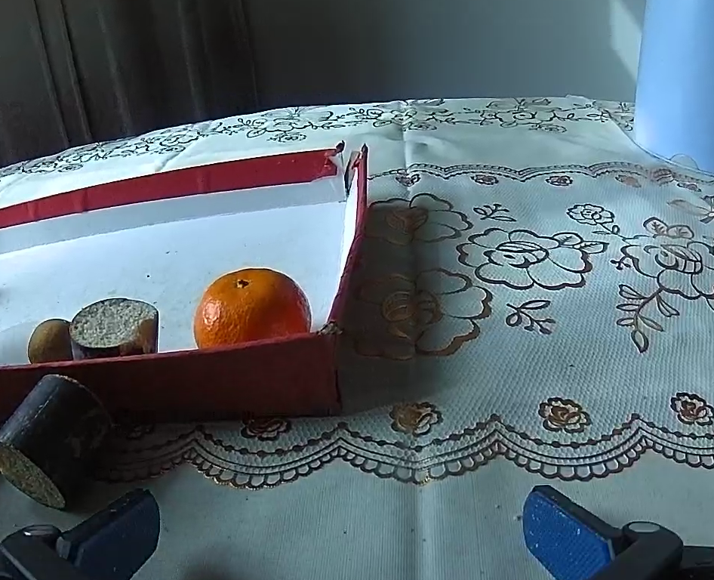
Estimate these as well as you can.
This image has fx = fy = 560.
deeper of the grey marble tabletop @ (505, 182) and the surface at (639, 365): no grey marble tabletop in view
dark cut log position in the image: (50, 442)
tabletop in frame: YES
